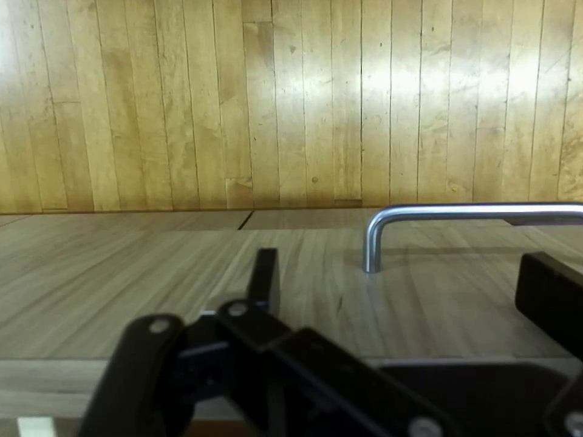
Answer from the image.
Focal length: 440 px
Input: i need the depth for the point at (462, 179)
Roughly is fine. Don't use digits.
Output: ninety centimetres
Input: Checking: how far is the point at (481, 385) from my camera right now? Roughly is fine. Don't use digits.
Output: nine centimetres
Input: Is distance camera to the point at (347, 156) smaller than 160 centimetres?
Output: yes
